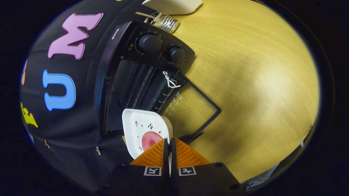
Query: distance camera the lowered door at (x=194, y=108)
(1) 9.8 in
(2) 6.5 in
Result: 1
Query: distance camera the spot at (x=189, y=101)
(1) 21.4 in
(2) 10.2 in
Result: 2
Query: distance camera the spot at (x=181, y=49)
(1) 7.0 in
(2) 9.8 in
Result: 1
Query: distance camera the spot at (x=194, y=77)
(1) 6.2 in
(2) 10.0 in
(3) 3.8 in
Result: 2
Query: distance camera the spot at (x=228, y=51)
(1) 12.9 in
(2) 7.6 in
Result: 2
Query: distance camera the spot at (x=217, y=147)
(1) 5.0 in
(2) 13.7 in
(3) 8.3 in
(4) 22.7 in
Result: 3
